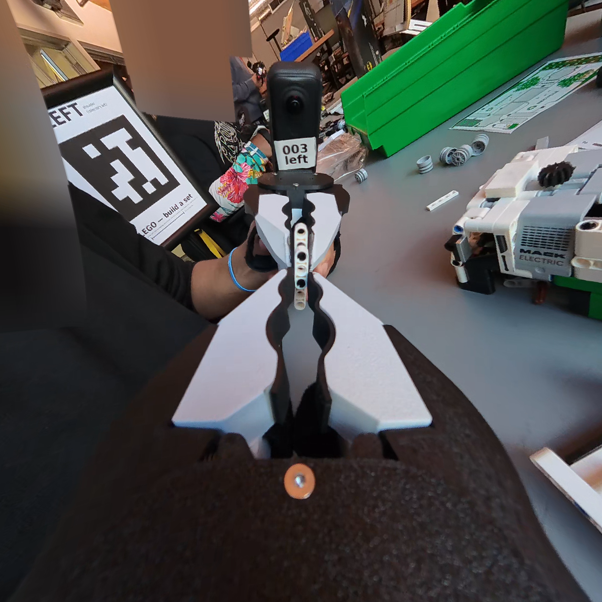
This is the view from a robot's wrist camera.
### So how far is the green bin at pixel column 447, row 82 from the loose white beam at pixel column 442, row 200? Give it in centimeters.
About 24.1 cm

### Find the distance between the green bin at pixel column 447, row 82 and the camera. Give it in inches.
About 15.0 in

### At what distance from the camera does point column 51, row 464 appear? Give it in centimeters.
About 16.7 cm

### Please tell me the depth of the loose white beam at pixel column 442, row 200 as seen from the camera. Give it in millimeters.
About 283 mm

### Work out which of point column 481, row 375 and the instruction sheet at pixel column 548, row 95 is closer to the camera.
Point column 481, row 375

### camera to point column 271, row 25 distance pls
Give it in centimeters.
About 483.2 cm

